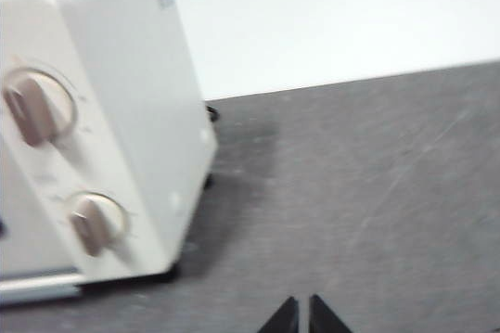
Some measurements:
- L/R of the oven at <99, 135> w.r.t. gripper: left
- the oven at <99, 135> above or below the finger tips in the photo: above
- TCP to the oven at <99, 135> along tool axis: 5 in
